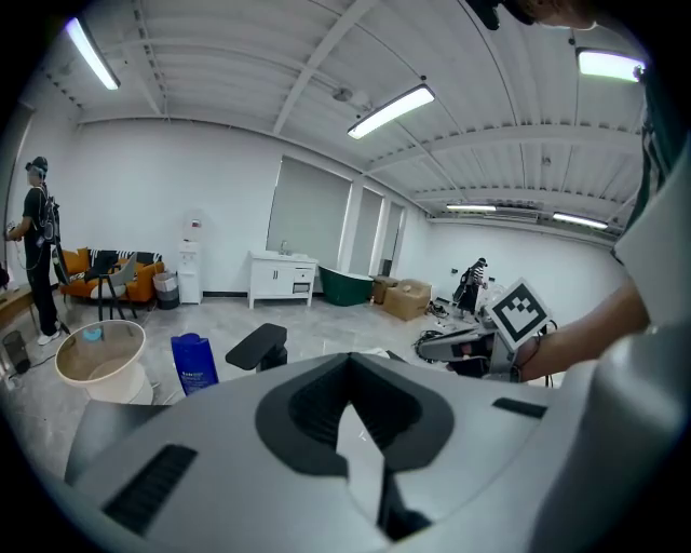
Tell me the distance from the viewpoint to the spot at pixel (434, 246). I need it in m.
4.774 m
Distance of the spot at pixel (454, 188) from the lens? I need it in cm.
300.0 cm
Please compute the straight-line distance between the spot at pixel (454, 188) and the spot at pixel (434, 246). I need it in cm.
208.6 cm
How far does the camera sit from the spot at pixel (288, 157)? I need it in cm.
237.2 cm
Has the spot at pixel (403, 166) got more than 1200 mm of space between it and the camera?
yes
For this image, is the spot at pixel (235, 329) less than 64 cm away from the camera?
no
